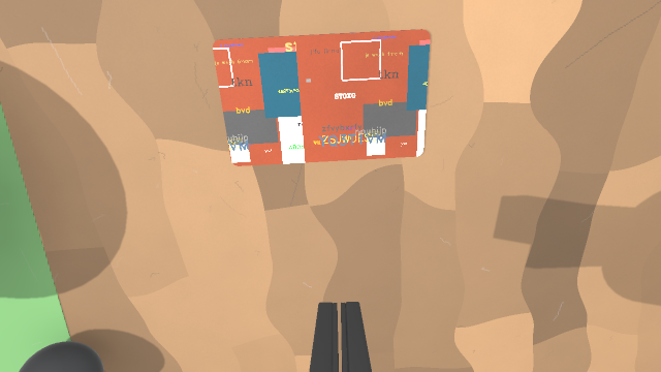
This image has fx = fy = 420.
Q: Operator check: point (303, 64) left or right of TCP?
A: From what I can see, left.
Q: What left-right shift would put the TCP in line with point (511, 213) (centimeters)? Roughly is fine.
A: It's 9 centimeters right.
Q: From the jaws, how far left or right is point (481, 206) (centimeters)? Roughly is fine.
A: Best guess: 7 centimeters right.
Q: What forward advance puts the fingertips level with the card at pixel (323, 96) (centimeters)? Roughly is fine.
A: The card at pixel (323, 96): 9 centimeters.
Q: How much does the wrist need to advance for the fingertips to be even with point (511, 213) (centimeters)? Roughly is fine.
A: Approx. 9 centimeters.
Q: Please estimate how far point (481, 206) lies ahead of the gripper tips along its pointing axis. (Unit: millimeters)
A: Close to 87 millimeters.
